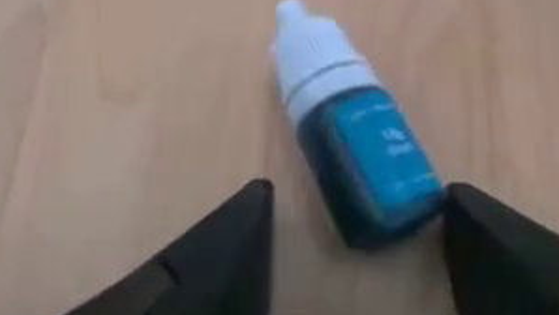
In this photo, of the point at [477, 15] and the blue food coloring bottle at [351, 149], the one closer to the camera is the blue food coloring bottle at [351, 149].
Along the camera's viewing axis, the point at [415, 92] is 4.3 inches out.
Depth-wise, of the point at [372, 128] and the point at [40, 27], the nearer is the point at [372, 128].
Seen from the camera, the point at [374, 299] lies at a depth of 3.9 inches.
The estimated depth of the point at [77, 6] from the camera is 4.7 inches.
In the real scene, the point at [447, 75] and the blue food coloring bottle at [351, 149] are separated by 1.2 inches, point to point.
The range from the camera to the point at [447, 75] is 4.4 inches.
